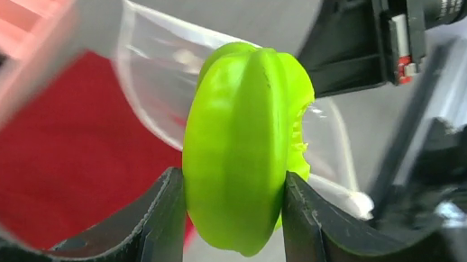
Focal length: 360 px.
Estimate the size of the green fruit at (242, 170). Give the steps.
Physical span ≈ 8.4 cm
Endpoints: (223, 249), (273, 49)
Span in the image = √((273 - 223)² + (249 - 49)²) = 206 px
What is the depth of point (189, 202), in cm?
14.2
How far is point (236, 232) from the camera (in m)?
0.143
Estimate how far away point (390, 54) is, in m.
0.238
